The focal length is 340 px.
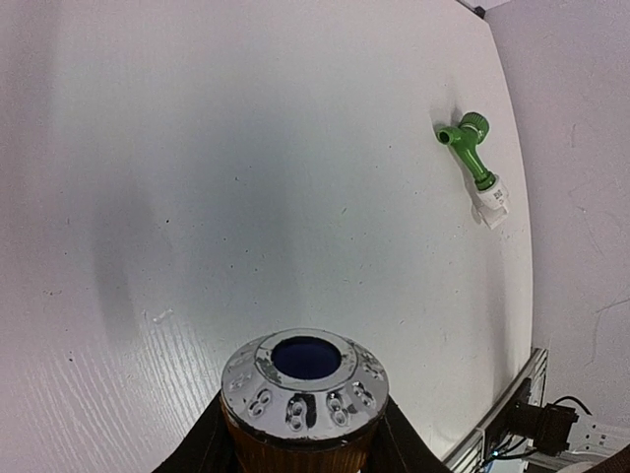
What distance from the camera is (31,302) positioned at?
142 millimetres

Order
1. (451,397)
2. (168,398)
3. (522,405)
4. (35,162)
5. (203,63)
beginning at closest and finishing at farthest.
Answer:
1. (35,162)
2. (168,398)
3. (203,63)
4. (451,397)
5. (522,405)

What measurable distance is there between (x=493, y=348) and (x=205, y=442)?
1.696 feet

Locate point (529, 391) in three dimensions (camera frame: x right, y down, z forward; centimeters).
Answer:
(45.7, 33.0, 52.9)

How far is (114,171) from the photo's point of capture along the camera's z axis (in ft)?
0.570

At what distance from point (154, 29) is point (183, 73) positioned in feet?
0.134

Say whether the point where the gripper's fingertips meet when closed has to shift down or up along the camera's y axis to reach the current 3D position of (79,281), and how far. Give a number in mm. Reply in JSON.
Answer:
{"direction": "up", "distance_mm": 23}

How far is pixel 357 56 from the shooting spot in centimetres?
29.2

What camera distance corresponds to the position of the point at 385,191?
30.3 cm

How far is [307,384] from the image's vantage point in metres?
0.065

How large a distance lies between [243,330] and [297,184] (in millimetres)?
112

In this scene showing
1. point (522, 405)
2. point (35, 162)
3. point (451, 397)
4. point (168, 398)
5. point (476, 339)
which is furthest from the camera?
point (522, 405)

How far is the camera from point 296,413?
0.199 ft

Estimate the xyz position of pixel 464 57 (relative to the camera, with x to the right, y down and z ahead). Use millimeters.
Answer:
(243, -267, 431)

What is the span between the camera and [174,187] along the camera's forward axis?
0.641 ft

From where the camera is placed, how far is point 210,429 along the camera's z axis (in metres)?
0.069

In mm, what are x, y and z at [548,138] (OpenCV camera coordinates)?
(467, -178, 514)

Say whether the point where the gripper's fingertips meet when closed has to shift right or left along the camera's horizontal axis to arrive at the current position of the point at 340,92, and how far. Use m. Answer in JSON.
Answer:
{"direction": "right", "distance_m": 0.029}

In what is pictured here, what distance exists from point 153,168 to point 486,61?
0.577 meters

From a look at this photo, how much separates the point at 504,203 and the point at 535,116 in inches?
12.27

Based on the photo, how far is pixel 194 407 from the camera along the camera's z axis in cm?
19.4

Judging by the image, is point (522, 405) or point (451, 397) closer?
point (451, 397)

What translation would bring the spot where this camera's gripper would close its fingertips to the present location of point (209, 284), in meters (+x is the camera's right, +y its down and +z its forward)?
(-0.063, -0.018, 0.113)

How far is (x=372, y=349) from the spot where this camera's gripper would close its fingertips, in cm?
21.1

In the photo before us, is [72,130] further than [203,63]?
No

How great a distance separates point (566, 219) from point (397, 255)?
1.528 feet

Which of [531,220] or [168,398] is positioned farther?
[531,220]
